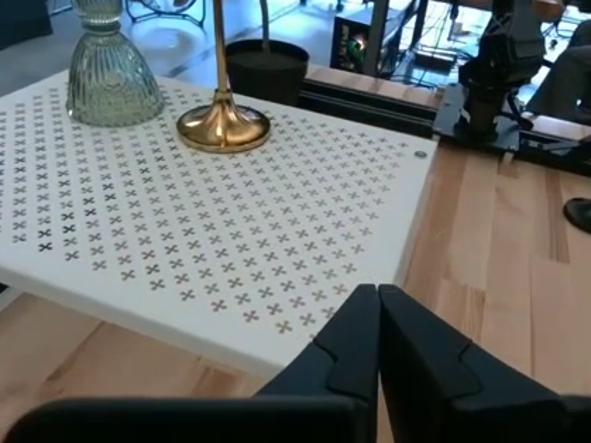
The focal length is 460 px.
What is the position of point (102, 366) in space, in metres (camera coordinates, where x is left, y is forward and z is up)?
(0.149, 0.365, -0.112)

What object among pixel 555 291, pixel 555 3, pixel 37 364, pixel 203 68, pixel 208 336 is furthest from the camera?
pixel 203 68

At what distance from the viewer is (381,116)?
2.350ft

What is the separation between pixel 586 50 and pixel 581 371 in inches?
91.03

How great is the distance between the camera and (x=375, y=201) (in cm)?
28.8

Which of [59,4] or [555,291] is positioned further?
[59,4]

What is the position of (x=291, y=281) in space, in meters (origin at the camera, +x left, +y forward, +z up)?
(0.002, 0.228, -0.030)

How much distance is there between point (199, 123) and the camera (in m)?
0.33

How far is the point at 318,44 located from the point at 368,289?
3.77 m

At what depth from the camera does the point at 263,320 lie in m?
0.21

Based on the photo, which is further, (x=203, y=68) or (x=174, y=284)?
(x=203, y=68)

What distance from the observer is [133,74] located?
34.1cm

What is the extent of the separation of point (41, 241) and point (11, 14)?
373.1cm

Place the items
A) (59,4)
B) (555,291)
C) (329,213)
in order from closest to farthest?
(329,213) < (555,291) < (59,4)

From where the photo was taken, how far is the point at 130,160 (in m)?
0.31

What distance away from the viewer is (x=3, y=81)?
2.86 meters

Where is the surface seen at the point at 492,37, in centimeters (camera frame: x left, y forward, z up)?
(-26.1, 58.4, 24.4)

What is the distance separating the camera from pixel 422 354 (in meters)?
0.07

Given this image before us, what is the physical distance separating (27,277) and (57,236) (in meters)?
0.03

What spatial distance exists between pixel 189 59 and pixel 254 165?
10.675 ft

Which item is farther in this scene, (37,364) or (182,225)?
(37,364)

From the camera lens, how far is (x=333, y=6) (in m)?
4.57

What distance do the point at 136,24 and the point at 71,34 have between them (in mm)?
513
